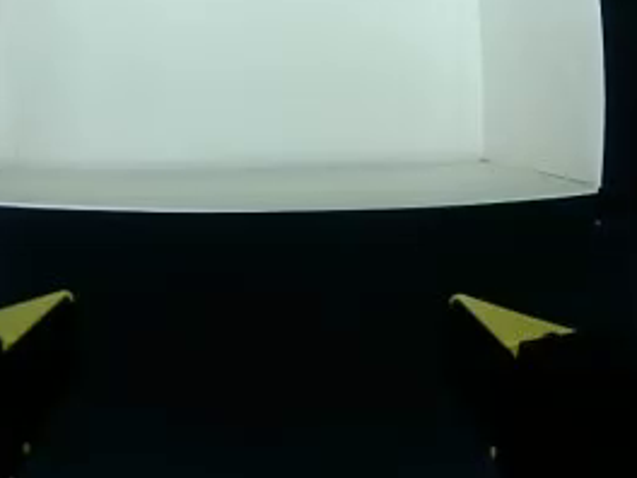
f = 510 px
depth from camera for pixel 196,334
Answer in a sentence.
Pixel 196,334 lies at roughly 373mm from the camera.
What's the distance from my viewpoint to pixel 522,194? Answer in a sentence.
Pixel 522,194 is at a depth of 230mm.
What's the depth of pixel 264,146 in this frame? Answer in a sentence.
Looking through the camera, pixel 264,146 is about 342mm away.
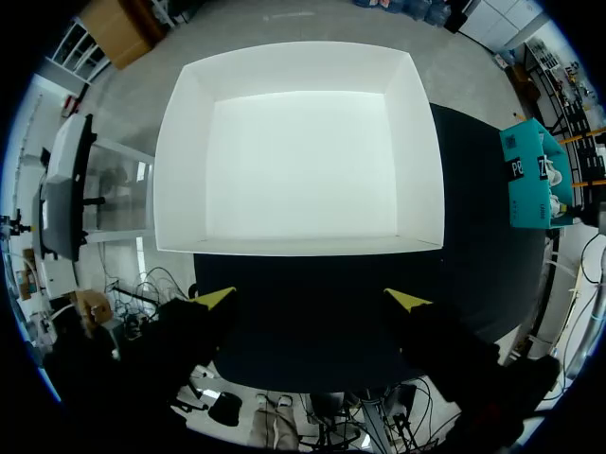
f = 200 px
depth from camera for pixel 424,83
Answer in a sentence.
Pixel 424,83 lies at roughly 993mm from the camera.
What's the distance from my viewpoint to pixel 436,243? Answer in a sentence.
Pixel 436,243 is at a depth of 219mm.
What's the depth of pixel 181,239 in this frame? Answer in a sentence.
Looking through the camera, pixel 181,239 is about 269mm away.
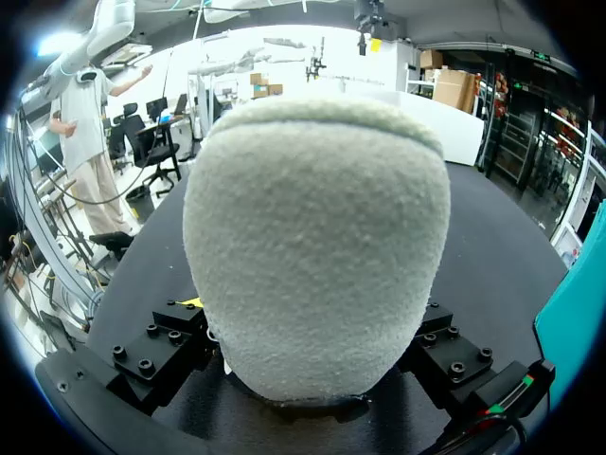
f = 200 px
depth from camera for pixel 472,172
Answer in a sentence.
Pixel 472,172 lies at roughly 373mm from the camera.
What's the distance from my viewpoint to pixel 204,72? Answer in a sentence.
Pixel 204,72 is at a depth of 1248mm.
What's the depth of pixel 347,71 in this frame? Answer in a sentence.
Looking through the camera, pixel 347,71 is about 3326mm away.
